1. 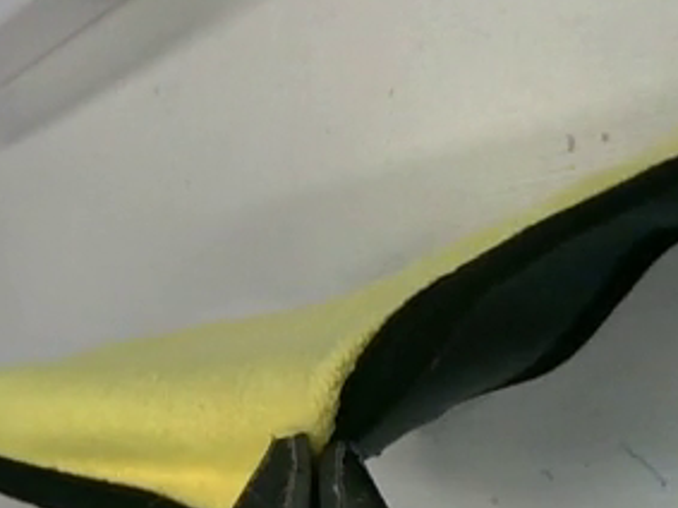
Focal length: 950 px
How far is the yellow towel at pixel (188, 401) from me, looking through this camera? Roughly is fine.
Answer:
around 160 millimeters
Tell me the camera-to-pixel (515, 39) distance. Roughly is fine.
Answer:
around 414 millimeters
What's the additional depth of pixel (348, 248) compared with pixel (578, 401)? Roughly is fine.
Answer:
around 89 millimeters
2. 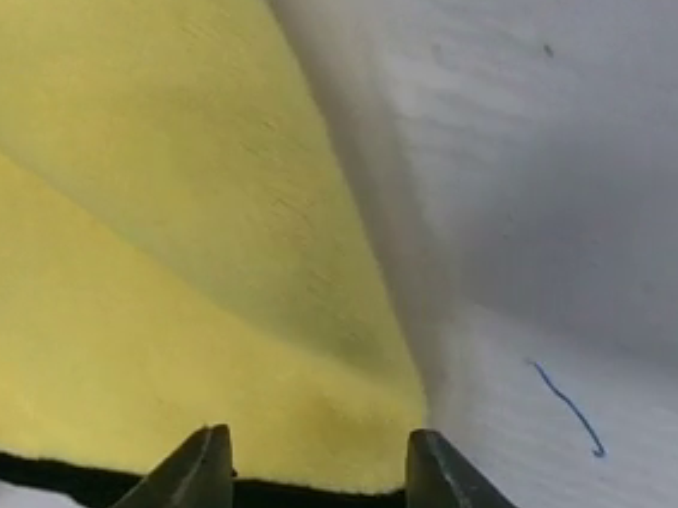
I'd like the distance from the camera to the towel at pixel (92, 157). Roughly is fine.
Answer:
around 165 millimeters
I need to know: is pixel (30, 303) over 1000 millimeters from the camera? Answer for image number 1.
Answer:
no
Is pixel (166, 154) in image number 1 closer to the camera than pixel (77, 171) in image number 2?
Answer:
no
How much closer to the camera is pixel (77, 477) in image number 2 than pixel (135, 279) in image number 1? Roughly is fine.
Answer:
385 millimeters
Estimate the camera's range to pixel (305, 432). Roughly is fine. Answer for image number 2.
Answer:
around 187 millimeters
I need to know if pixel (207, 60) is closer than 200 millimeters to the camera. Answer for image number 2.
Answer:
yes
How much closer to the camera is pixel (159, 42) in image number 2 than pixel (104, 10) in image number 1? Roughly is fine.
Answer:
465 millimeters
